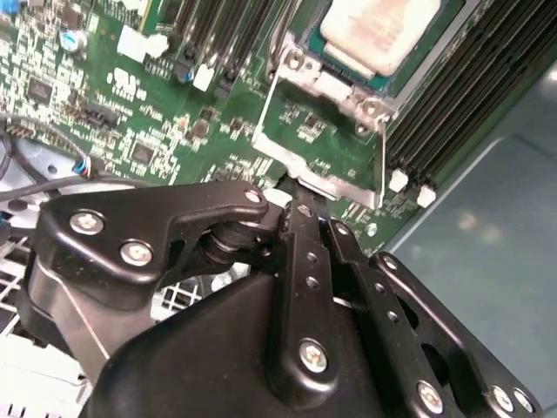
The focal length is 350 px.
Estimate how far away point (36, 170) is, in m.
0.199
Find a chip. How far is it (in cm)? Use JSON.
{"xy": [39, 91], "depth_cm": 17.7}
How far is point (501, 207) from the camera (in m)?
0.165
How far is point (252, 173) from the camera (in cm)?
20.3
